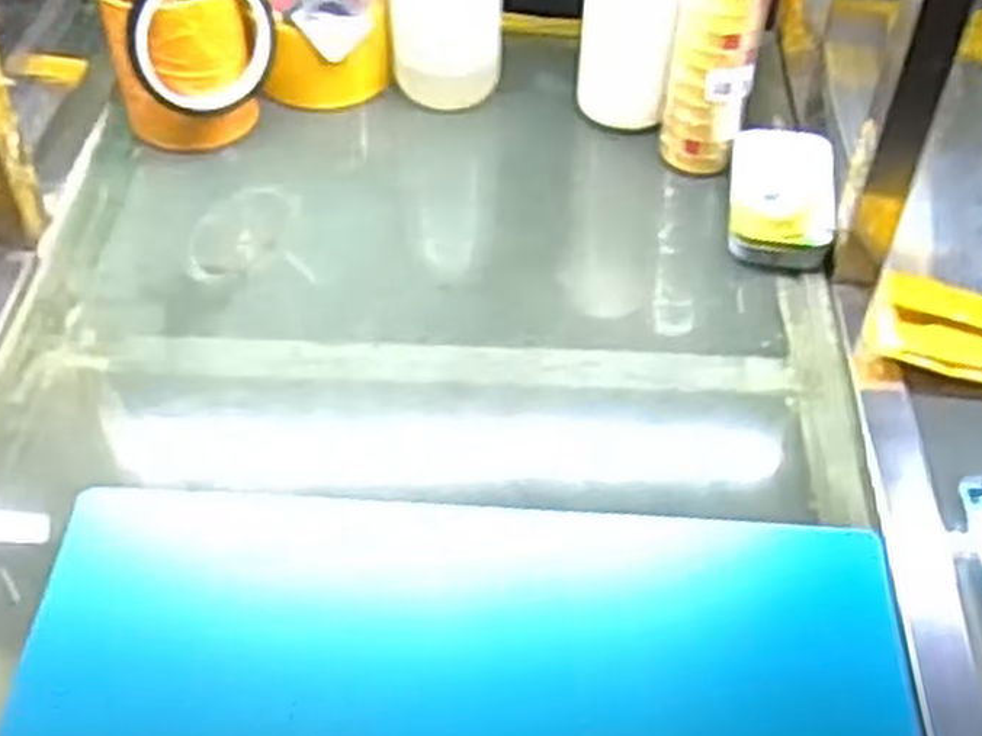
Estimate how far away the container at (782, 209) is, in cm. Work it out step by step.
Edge pixels: (782, 129), (782, 270)
Real size ≈ 9.1 cm
Size in the image = 270 − 129 = 141 px
Focal length ≈ 1160 px
Distance from the camera = focal length × real size / size in the image = 1160 × 9.1 / 141 = 74.9 cm
